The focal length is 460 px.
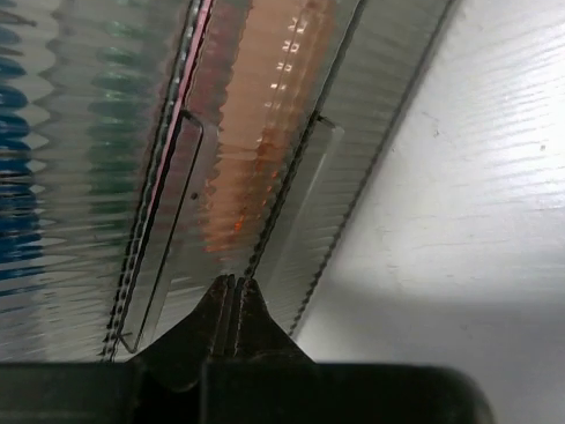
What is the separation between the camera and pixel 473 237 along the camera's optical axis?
6.64 inches

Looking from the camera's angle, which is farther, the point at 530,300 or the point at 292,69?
the point at 530,300

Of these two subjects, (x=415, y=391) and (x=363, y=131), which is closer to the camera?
(x=415, y=391)

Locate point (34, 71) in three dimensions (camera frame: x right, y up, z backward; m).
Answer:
(-0.044, 0.025, -0.079)

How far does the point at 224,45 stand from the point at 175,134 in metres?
0.024

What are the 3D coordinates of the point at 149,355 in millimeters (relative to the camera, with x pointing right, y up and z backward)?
(-25, -27, -82)

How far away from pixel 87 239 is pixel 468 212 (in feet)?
0.429

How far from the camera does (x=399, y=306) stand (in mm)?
189

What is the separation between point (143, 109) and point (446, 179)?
0.118m

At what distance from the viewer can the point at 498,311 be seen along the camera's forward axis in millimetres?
165

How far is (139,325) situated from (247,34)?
88mm

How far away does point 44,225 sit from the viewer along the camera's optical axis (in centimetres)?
9.6

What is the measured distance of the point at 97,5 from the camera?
3.23 inches

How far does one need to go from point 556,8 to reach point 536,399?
0.128 meters

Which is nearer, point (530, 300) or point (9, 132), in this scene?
point (9, 132)

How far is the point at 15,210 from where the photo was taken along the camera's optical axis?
0.089m

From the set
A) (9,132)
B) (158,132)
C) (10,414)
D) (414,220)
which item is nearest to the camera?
(10,414)

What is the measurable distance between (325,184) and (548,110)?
0.075 meters

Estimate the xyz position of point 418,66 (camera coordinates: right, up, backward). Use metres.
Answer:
(0.049, 0.052, -0.169)

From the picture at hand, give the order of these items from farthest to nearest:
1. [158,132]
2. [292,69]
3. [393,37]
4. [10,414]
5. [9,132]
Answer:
[393,37], [292,69], [158,132], [9,132], [10,414]

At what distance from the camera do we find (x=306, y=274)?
192 millimetres

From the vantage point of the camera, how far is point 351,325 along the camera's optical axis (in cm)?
20.3

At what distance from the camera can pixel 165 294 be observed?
13.6 centimetres
